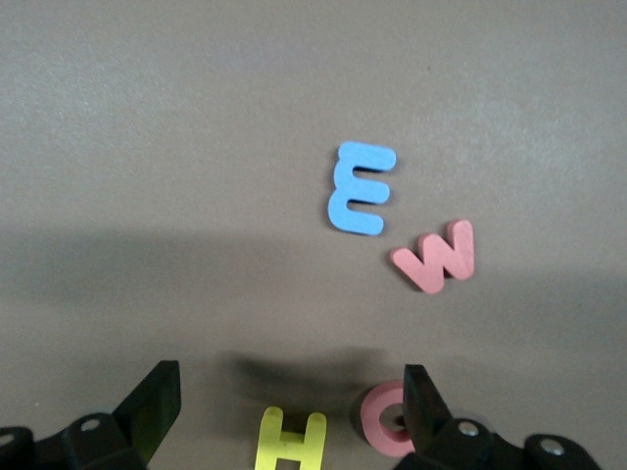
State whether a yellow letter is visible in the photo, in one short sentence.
Yes, a yellow letter is visible.

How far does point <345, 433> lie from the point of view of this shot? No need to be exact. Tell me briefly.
Around 0.18 m.

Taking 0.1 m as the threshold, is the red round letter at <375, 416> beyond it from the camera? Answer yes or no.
yes

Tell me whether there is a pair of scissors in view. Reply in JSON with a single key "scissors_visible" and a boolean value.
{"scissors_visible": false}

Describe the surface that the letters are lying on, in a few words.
A plain, smooth grey surface

